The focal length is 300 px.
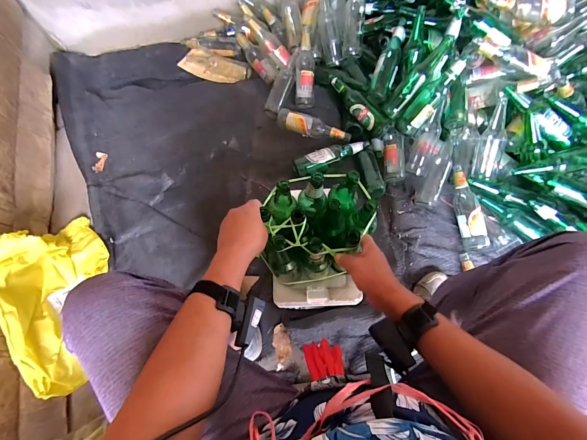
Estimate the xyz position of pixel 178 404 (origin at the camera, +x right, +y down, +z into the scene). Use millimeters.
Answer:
(-117, 188, 306)

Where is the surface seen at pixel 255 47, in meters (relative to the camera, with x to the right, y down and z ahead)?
(-0.146, -0.655, 1.141)

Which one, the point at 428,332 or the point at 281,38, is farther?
the point at 281,38

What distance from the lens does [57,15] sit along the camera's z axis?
110.9 cm

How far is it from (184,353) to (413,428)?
0.805 ft

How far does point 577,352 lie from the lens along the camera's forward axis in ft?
1.182

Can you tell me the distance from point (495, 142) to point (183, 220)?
1011mm

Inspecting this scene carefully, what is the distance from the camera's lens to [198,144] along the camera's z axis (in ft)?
3.475

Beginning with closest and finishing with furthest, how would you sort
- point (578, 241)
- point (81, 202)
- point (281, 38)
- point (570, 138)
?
point (578, 241) < point (570, 138) < point (81, 202) < point (281, 38)

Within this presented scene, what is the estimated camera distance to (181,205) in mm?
990

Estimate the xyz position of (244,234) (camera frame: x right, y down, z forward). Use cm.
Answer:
(-7.7, 2.3, 47.2)

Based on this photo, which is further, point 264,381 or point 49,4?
point 49,4

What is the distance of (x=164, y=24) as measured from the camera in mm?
1205

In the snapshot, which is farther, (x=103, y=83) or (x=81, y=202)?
(x=103, y=83)

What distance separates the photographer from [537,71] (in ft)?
2.761

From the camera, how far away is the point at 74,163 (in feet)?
3.456

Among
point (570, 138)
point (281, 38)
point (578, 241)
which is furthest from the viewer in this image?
point (281, 38)

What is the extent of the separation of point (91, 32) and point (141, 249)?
922mm

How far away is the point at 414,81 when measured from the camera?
925 millimetres

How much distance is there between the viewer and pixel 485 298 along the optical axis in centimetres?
48.0

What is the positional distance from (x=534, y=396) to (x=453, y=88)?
0.878m

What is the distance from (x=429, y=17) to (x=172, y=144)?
0.961m

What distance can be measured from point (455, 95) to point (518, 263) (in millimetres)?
698
